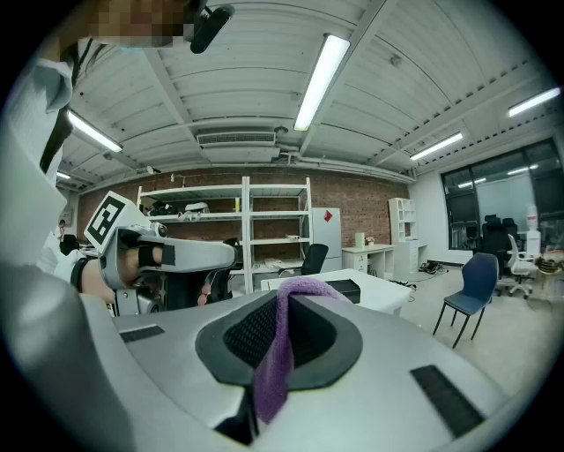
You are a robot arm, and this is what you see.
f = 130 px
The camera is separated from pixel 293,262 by 7.5 feet.
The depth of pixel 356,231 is 9.7 feet.
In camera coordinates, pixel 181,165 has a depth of 7.4 feet.
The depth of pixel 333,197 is 9.5 feet.
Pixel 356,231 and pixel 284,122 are 9.0 feet apart.
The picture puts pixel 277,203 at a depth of 8.7 feet.
